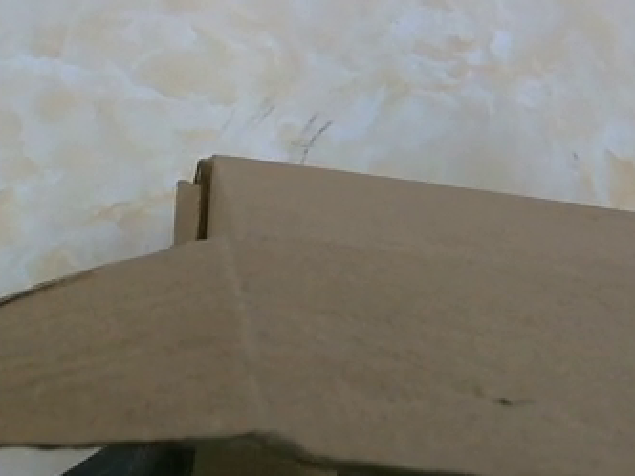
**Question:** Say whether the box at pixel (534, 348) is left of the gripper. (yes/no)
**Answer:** No

